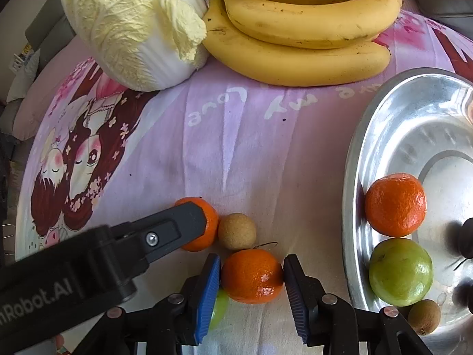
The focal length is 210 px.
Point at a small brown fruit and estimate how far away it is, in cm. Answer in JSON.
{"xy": [237, 229], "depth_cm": 13.0}
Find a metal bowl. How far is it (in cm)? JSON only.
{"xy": [417, 110], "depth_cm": 11.4}
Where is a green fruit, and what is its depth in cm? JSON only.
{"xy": [400, 266], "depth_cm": 8.7}
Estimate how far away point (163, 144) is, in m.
0.173
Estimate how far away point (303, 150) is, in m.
0.143
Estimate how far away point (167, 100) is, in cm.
18.4
